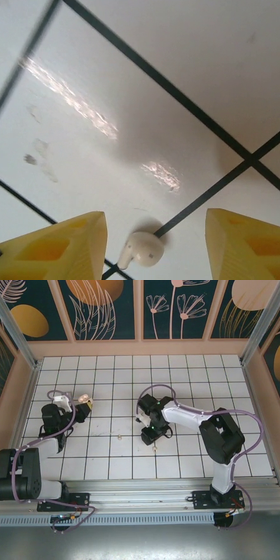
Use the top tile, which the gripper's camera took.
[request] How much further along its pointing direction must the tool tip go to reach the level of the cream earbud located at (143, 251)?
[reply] 0.6 inches
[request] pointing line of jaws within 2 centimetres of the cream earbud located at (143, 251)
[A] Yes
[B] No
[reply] B
